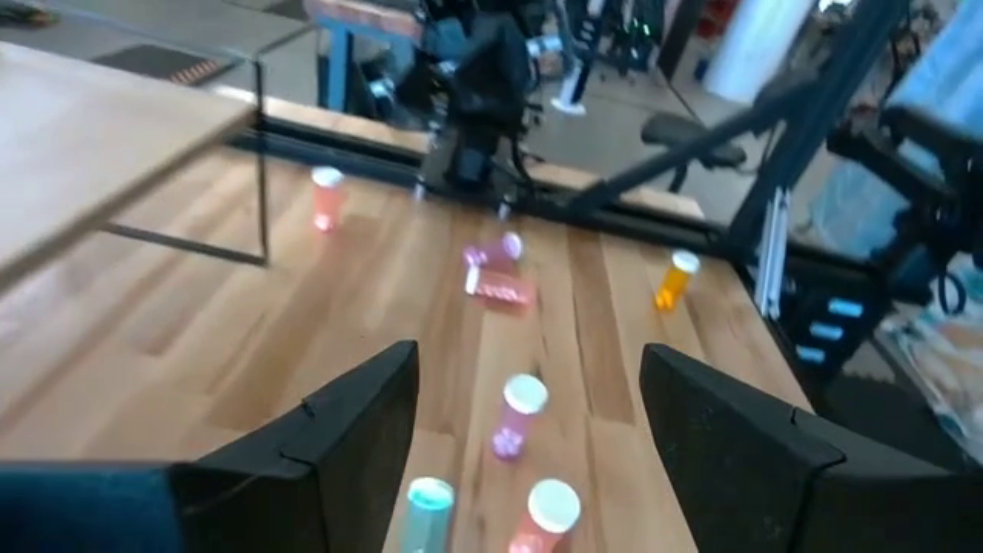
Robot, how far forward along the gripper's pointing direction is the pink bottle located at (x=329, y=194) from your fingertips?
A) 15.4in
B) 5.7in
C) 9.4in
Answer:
A)
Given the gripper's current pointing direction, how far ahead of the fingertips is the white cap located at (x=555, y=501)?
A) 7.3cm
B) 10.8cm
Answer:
B)
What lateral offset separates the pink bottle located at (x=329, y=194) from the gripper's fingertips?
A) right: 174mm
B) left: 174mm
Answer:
B)
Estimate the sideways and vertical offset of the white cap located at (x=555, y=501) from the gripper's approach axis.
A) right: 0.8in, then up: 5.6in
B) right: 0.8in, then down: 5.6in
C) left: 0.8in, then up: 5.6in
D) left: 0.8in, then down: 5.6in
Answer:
B)
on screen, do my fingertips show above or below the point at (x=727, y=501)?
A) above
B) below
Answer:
A)
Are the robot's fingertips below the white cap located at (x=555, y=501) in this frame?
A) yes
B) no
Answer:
B)
